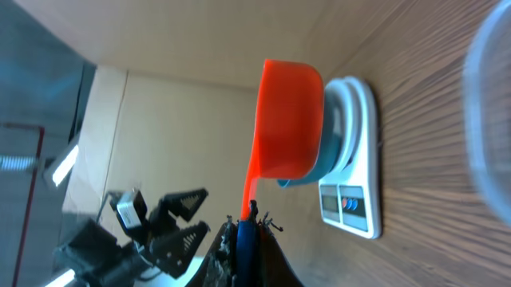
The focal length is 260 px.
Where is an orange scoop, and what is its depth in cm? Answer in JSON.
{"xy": [291, 96], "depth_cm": 11.5}
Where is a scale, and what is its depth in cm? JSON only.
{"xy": [348, 184], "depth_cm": 35.2}
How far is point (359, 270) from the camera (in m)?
0.34
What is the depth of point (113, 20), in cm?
69.3
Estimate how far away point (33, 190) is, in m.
2.63
